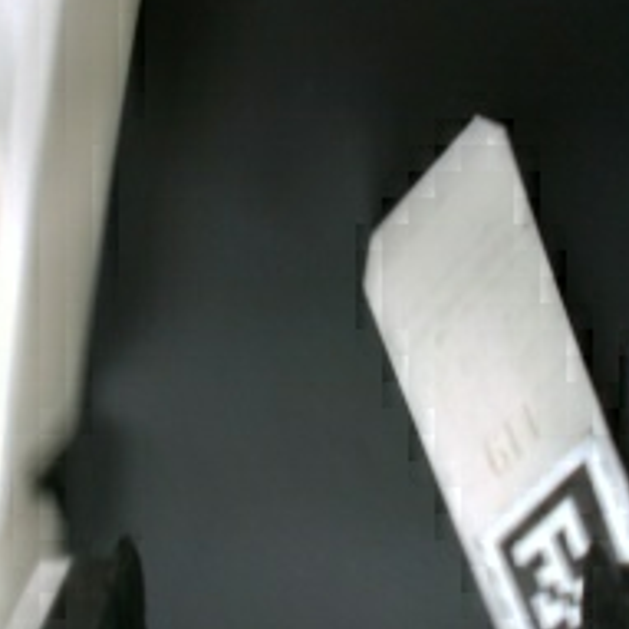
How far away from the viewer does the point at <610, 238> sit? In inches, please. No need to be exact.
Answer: Around 5 inches.
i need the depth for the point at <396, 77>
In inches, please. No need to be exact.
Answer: Around 5 inches.
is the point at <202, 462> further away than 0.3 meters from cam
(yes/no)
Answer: No.
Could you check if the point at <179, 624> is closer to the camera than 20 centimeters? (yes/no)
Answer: Yes.
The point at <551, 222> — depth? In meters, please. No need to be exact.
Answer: Around 0.12 meters.
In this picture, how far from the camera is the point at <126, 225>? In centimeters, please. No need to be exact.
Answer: Around 14 centimeters.
